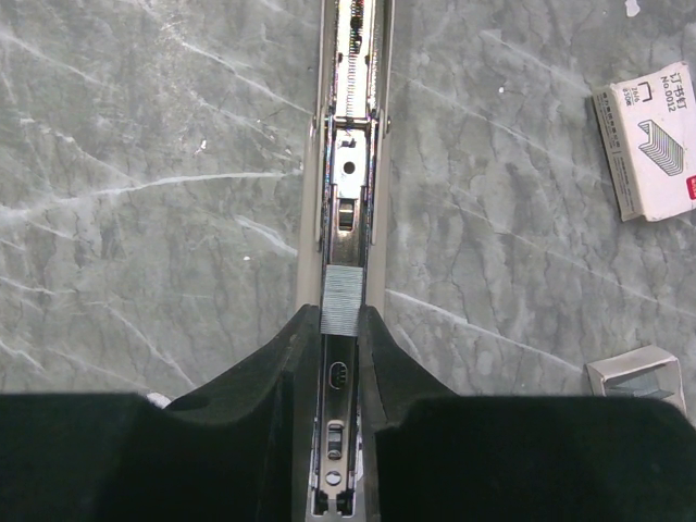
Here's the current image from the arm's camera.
> Okay, how far behind the surface at x=570, y=400 does the surface at x=385, y=386 sit? Give it in centimeters. Number only.
5.0
> How far into the scene is the surface at x=66, y=132, counting from the camera? Give it in centimeters. Number only.
17.9
> If you stretched a string from the surface at x=570, y=400 straight to the surface at x=66, y=132, how long would it be? Give it in centimeters. Number only.
20.0
> camera to the surface at x=57, y=72 distance pls
Give it in centimeters. Number only.
17.7
> depth of the surface at x=11, y=376
Give it in centimeters. Number only.
18.8
> The surface at x=494, y=125 is less than 30 centimeters from camera, true? Yes or no?
Yes
